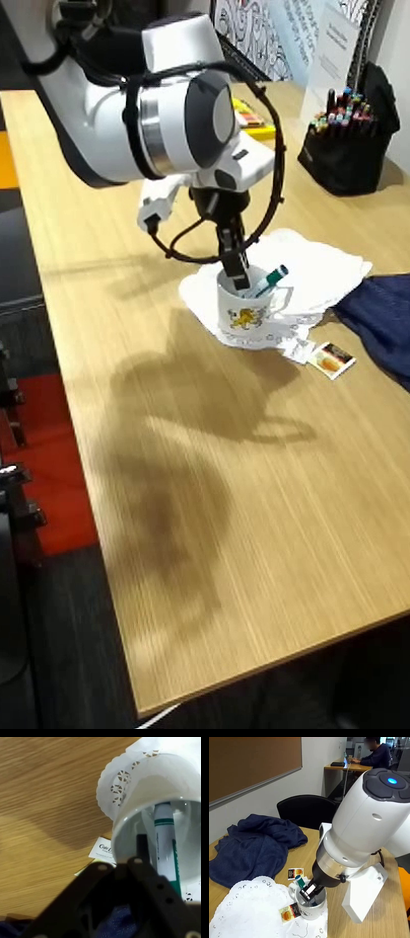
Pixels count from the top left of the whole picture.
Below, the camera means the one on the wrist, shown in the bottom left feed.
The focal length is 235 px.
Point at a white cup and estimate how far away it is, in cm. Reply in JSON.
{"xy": [167, 783], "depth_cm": 16.6}
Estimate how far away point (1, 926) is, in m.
0.389
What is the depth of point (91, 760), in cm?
22.7
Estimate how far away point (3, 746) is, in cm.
21.6
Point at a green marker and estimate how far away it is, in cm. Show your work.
Pixel: (166, 848)
Opposite edges: (156, 851), (176, 849)
Apparent span = √((176 − 156)² + (851 − 849)²) = 20 px
True span ≈ 1.7 cm
Depth = focal length × true span ÷ apparent span = 235 × 1.7 ÷ 20 = 20.0 cm
